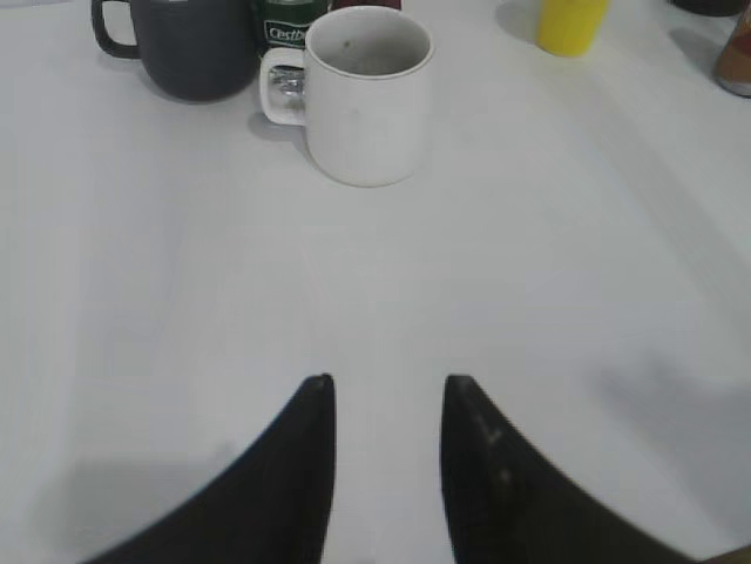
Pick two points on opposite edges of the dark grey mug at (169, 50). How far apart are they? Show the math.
Physical size: about 12.1 cm
Opposite edges: (103, 50), (255, 50)
Size in the image = 255 - 103 = 152 px
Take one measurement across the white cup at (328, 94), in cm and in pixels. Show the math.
Physical size: about 11.4 cm
Opposite edges: (261, 92), (431, 98)
Size in the image = sqrt((431 - 261)^2 + (98 - 92)^2) = 170 px
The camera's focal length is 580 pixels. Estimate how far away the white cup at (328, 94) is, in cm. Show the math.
Distance = focal length * physical size / size in the image = 580 * 11.4 / 170 = 38.9 cm
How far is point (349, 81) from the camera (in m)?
0.343
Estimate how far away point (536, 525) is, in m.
0.068
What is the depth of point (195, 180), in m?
0.400
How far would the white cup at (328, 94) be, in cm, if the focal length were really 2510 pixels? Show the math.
Distance = focal length * physical size / size in the image = 2510 * 11.4 / 170 = 168.3 cm
